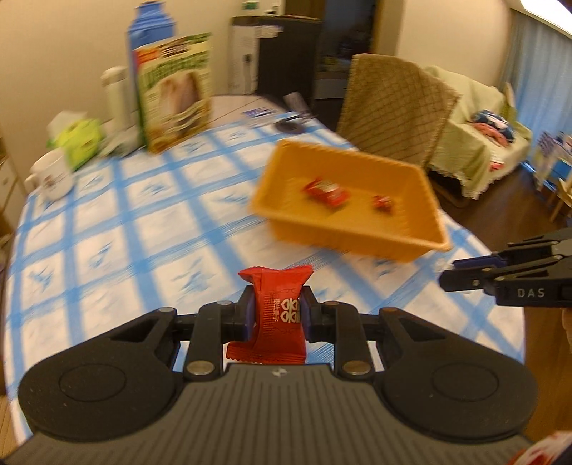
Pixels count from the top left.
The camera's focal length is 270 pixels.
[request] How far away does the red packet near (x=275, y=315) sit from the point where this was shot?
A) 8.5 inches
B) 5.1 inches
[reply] B
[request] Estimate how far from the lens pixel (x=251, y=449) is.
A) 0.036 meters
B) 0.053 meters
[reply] A
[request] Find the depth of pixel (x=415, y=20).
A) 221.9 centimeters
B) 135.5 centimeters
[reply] B
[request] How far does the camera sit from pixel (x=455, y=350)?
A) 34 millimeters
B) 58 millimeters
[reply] B
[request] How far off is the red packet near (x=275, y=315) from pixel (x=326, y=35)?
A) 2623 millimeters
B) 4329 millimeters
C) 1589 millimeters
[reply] B
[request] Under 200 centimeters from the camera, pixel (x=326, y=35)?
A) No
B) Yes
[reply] A
